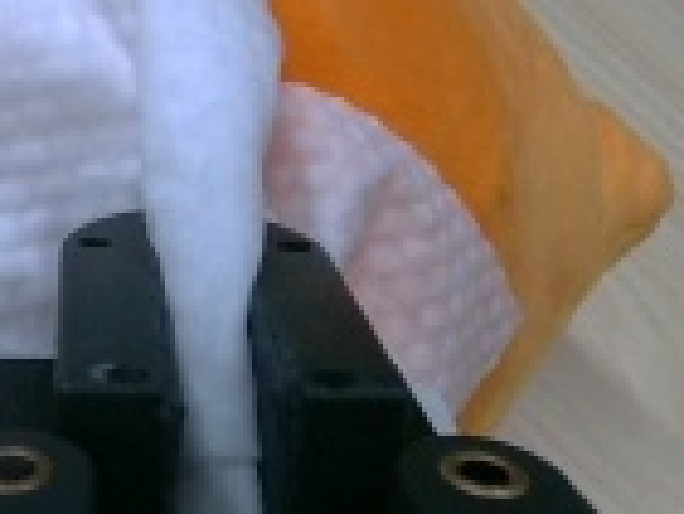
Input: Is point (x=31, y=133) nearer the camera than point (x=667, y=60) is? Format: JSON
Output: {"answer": true}
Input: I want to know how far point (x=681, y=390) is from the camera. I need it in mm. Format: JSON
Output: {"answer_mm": 220}
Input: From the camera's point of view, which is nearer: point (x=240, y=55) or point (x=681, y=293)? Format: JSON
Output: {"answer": "point (x=240, y=55)"}
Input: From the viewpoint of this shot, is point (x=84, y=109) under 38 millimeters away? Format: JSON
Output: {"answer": false}
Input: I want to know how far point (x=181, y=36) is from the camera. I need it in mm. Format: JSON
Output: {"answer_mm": 87}
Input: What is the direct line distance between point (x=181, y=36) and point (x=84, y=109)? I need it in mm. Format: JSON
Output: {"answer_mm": 10}
